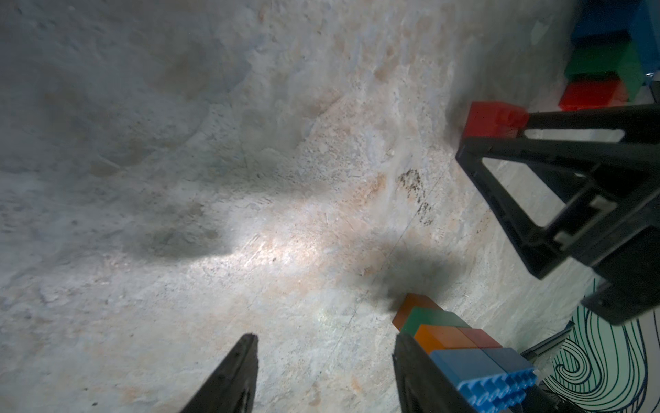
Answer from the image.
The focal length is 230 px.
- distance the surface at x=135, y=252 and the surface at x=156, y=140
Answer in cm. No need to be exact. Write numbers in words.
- Five centimetres
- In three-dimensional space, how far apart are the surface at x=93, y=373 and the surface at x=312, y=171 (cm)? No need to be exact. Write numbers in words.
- Fourteen centimetres
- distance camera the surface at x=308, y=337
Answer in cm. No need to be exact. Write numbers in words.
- Seventeen centimetres
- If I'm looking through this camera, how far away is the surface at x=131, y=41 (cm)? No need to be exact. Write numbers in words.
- Eight centimetres
